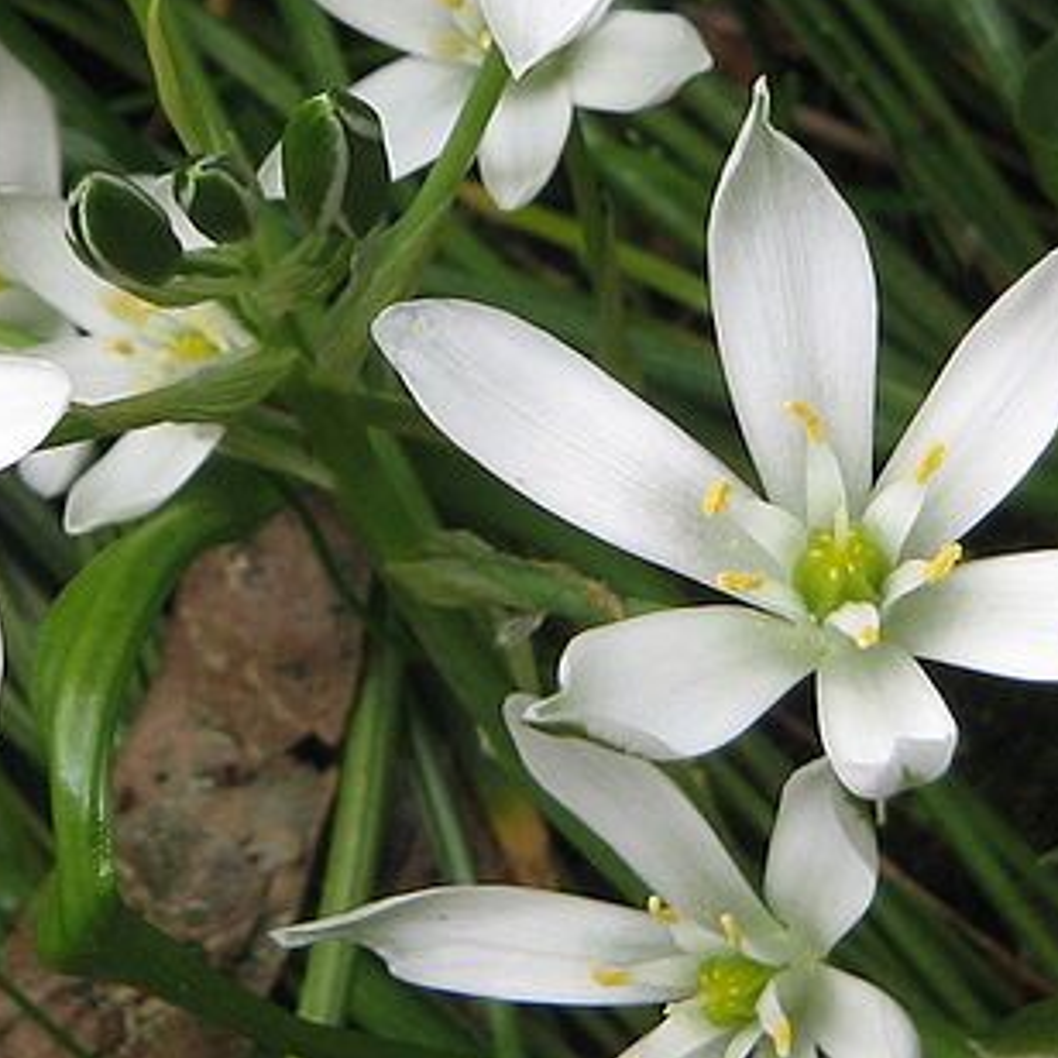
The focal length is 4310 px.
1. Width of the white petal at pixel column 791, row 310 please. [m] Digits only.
0.007
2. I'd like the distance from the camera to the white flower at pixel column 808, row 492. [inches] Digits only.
7.6
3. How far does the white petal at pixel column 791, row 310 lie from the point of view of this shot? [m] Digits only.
0.190
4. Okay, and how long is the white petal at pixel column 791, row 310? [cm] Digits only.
1.9
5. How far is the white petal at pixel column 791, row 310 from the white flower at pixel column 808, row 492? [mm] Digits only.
8
